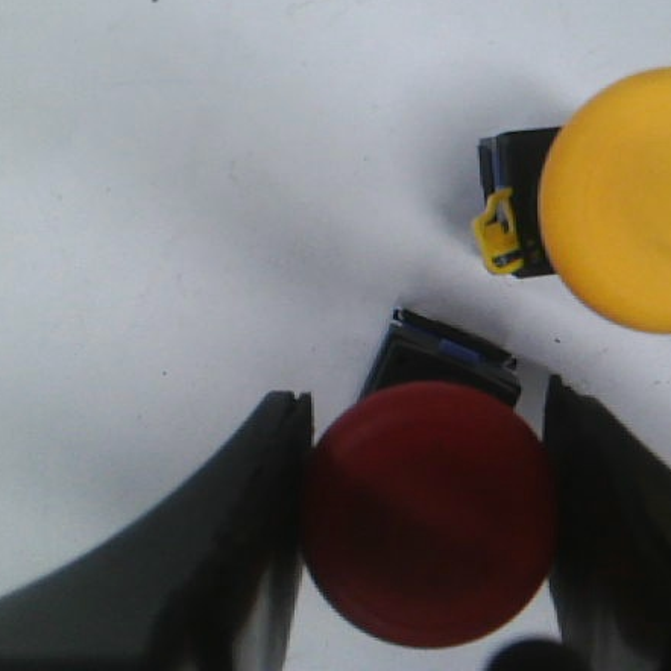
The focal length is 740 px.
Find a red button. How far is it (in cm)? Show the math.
Pixel: (428, 515)
Edge pixels: (304, 514), (556, 514)
Apparent size = 556 - 304 = 252 px
Real size ≈ 3.7 cm
Depth = focal length · real size / apparent size = 740 · 3.7 / 252 = 10.9 cm
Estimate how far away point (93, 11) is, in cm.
16.7
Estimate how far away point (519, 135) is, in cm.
14.7
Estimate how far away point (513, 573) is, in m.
0.107
